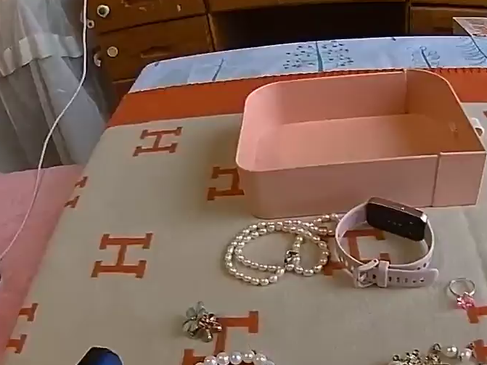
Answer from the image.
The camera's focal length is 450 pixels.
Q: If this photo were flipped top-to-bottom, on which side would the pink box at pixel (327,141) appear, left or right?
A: Right.
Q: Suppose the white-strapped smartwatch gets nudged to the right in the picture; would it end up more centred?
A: No.
